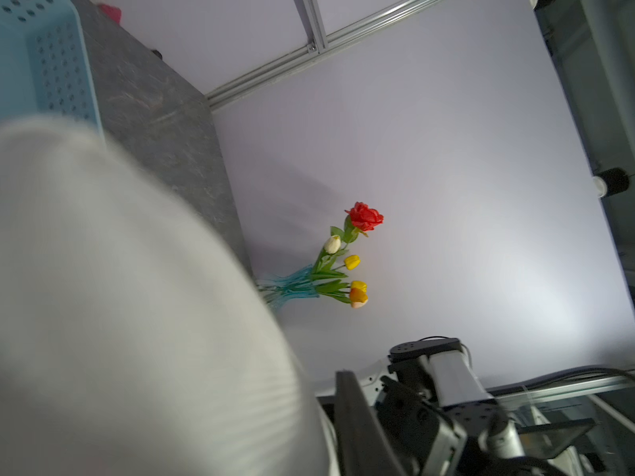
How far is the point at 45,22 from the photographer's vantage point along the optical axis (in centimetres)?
33.9

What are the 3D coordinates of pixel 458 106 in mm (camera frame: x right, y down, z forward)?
(379, -331, 716)

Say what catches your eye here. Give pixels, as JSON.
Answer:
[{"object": "blurred bag", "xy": [99, 330]}]

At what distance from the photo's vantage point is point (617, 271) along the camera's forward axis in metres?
0.661

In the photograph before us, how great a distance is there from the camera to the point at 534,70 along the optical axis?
0.681m

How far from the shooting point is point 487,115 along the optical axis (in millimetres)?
704

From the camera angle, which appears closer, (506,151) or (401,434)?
(401,434)

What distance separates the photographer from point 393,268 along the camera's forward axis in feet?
2.481

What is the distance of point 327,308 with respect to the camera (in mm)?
793

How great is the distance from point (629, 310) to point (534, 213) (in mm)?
310

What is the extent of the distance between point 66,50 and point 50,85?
0.154ft

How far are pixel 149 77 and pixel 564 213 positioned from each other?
3.394 ft

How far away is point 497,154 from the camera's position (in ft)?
2.304

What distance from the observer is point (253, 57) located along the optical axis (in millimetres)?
743

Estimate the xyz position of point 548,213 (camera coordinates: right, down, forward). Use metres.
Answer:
(0.592, -0.059, 0.684)

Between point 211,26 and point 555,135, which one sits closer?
point 211,26

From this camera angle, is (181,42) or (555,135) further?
(555,135)

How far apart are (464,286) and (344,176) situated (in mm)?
434
